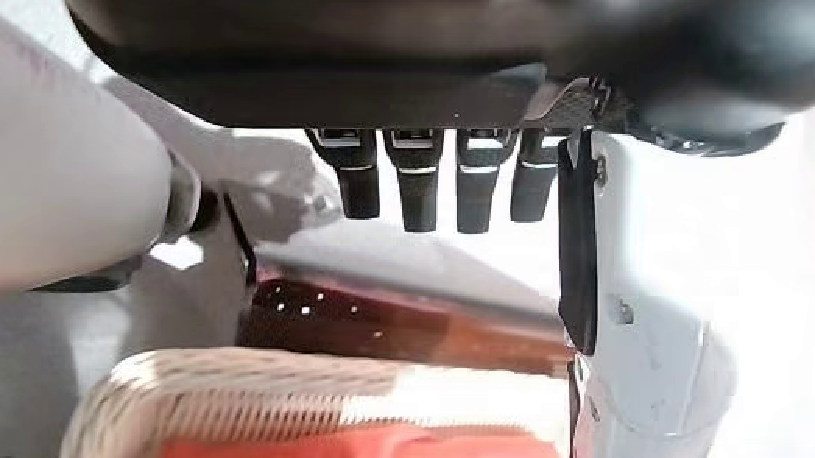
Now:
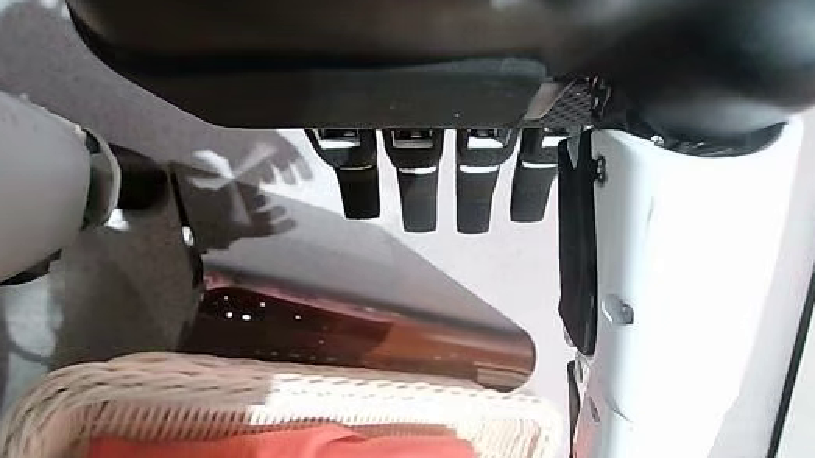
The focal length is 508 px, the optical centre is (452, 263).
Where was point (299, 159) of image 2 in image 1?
hidden
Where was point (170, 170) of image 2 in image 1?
[222, 188]
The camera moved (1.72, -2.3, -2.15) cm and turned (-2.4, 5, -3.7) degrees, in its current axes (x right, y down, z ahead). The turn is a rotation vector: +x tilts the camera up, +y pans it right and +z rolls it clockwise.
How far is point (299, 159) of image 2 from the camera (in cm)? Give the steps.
Same point in image 1: hidden, so can't triangulate
Estimated depth: about 66.0 cm
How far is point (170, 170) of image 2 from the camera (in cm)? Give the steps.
Same point in image 1: (222, 188)
Lens distortion: small
With the camera's turn undone = (222, 188) rotated by (2.4, -5, 3.7) degrees = (171, 145)
Shift in y = 145 - 170 = -25 px
Pixels from centre = 145 - 263 = -118 px
Depth = (focal length * move down - pixels from centre * move ahead) / shift = (508 * (-2.3) - (-118) * (-2.15)) / (-25) = (-1168.4 - 253.7) / (-25) = -1422.1 / (-25) = 56.9 cm
